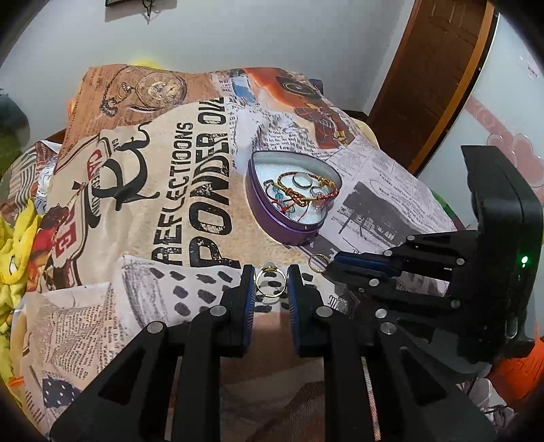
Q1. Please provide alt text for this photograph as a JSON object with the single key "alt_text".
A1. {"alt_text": "A black robotic gripper reaches over newspaper-print fabric towards a purple container holding bracelets and rings."}

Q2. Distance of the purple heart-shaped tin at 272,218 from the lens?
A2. Approx. 7 inches

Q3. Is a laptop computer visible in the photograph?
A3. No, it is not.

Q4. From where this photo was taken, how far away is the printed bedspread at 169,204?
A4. Approx. 7 inches

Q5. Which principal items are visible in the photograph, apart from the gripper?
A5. Printed fabric, a purple container, jewellery, a yellow item

